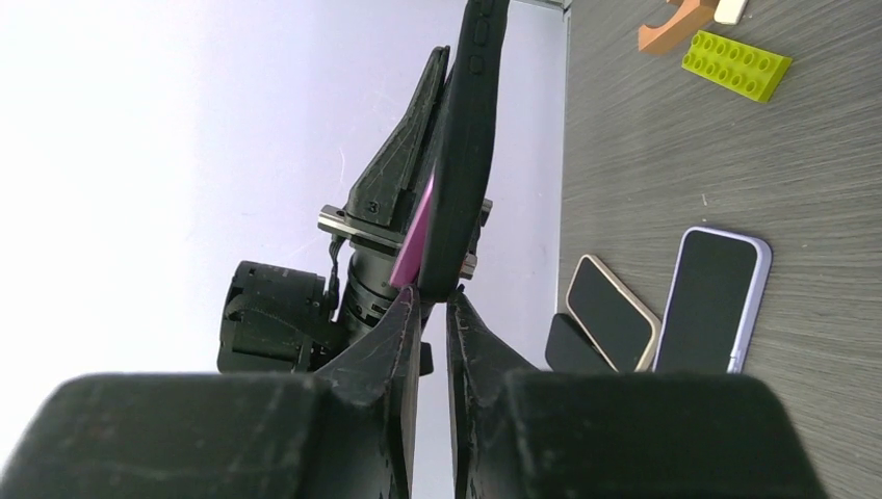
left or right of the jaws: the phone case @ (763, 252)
The answer is right.

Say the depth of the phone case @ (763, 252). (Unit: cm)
31.5 cm from the camera.

